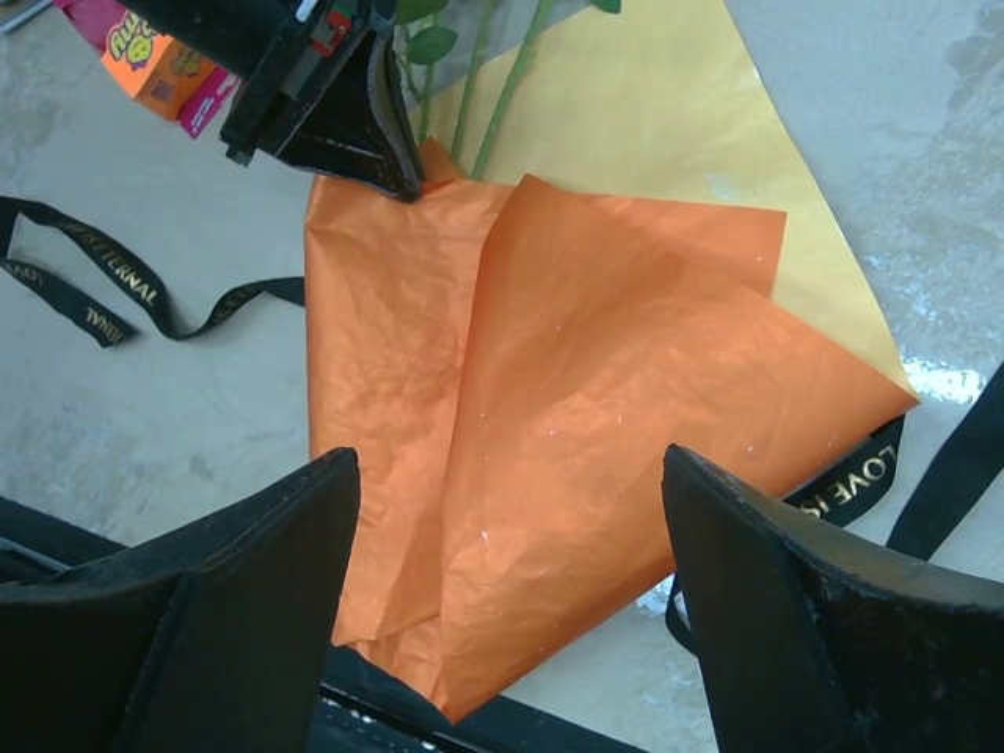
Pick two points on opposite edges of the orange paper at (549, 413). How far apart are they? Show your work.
Actual span ≈ 23.5 cm
Endpoints: (407, 206), (662, 577)
Apparent span = √((662 - 407)² + (577 - 206)²) = 450 px
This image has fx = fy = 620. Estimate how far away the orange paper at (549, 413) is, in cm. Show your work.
Depth = focal length · actual span / apparent span = 620 · 23.5 / 450 = 32.4 cm
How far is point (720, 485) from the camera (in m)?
0.113
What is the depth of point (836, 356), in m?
0.246
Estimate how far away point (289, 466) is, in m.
0.398
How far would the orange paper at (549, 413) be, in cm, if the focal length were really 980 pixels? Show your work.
Depth = focal length · actual span / apparent span = 980 · 23.5 / 450 = 51.2 cm
